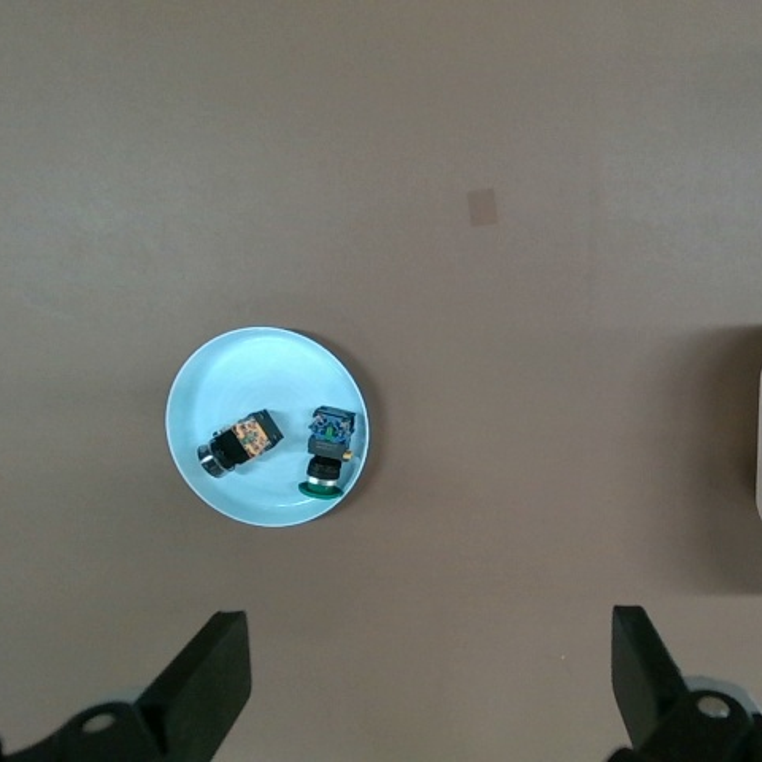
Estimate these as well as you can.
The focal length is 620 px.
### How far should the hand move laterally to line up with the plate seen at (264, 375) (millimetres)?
Roughly 181 millimetres left for the plate seen at (264, 375).

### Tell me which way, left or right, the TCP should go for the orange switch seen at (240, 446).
I'd say left.

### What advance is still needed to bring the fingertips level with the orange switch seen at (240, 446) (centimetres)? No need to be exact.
Roughly 38 centimetres.

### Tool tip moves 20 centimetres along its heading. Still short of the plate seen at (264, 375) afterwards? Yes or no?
Yes

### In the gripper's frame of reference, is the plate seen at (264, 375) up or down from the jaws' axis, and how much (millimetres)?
The up/down offset of the plate seen at (264, 375) from the tool axis, in the gripper's own frame, is 39 millimetres up.

